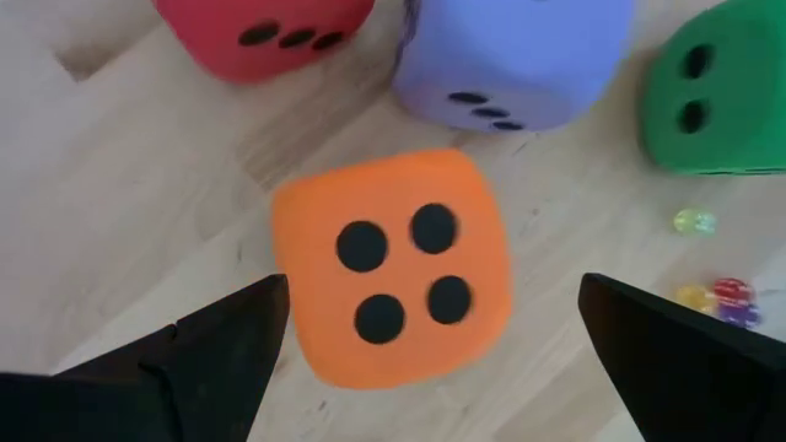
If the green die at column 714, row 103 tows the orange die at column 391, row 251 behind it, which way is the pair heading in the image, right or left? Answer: Right.
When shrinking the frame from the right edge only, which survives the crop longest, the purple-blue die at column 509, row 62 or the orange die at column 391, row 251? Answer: The orange die.
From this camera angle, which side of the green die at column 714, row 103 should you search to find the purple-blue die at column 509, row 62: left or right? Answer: Left.
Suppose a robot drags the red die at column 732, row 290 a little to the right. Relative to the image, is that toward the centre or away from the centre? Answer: Away from the centre.
